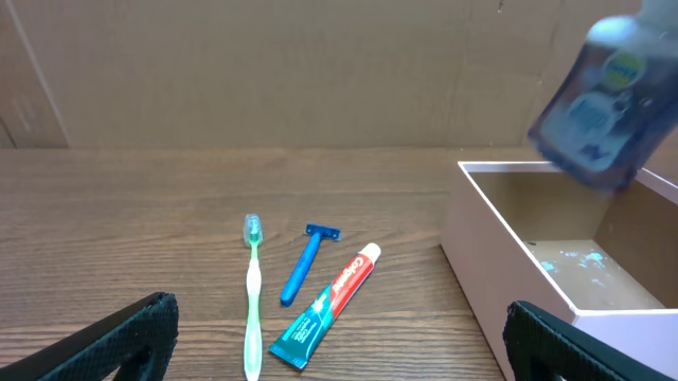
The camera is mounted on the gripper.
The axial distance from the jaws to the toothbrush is 24.2 cm.
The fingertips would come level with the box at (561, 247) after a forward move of 24.7 cm.
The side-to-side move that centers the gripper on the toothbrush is 9.3 cm to the left.
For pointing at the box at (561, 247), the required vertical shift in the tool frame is down.
